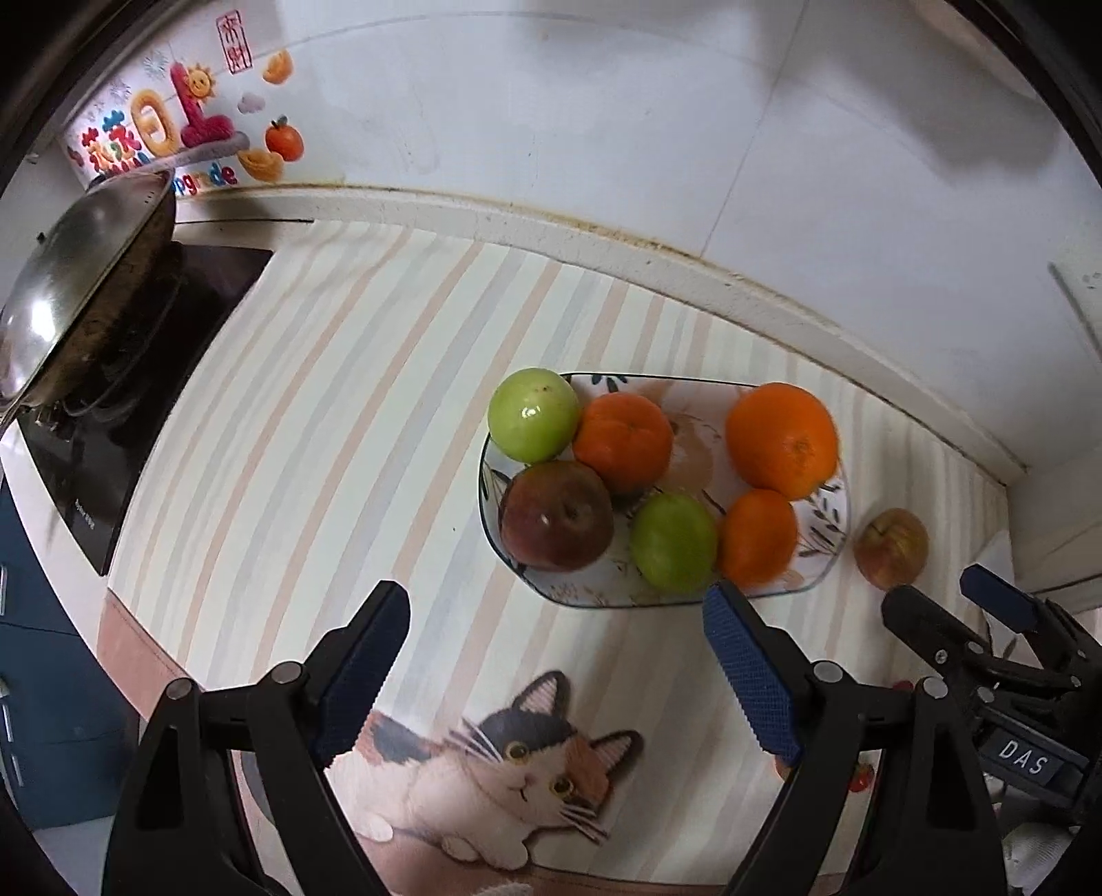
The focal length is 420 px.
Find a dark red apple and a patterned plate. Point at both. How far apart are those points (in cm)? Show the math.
Dark red apple: at (556, 517), depth ≈ 21.4 cm
Patterned plate: at (824, 555), depth ≈ 26.0 cm
Difference across the image ≈ 20.0 cm
Depth difference = 26.0 - 21.4 = 4.6 cm
Total distance = sqrt(difference across the image^2 + depth difference^2) = sqrt(20.0^2 + 4.6^2) = 20.5 cm
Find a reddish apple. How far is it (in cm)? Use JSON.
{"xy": [892, 548], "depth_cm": 23.6}
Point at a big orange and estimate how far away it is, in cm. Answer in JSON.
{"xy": [782, 442], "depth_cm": 23.2}
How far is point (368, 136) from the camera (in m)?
0.273
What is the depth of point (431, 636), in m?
0.250
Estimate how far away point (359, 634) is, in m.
0.085
